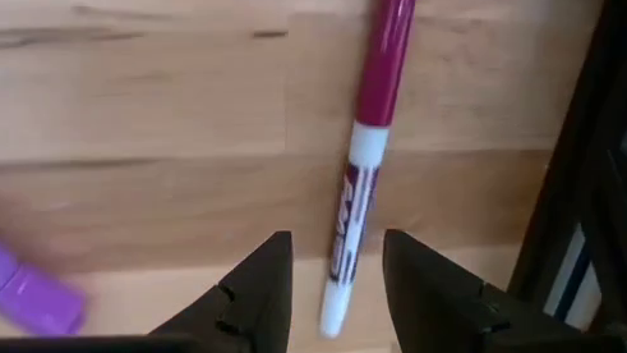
closer to fingertips, the black frame rail at (602,137) vs the maroon-capped white marker at (362,163): The maroon-capped white marker
